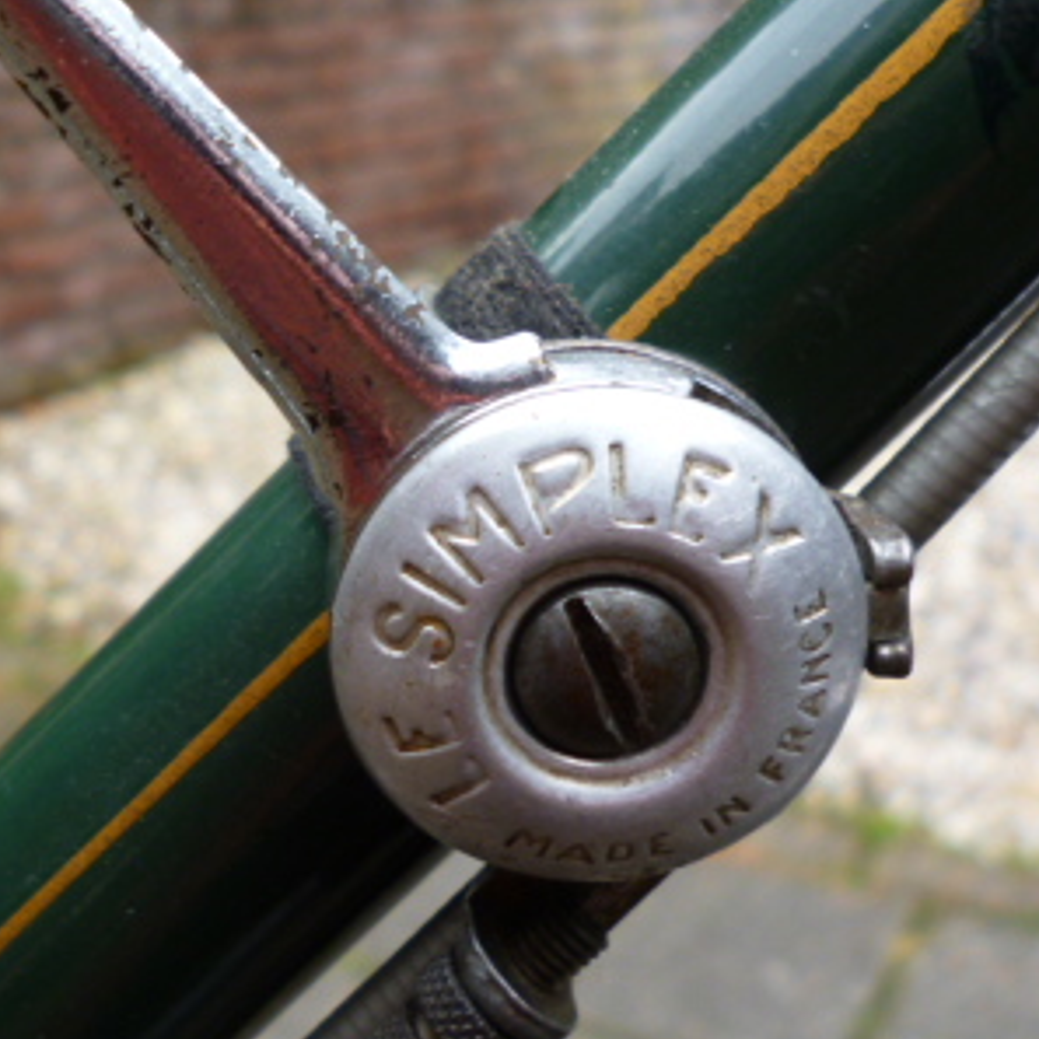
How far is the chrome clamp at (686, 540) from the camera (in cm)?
11.2
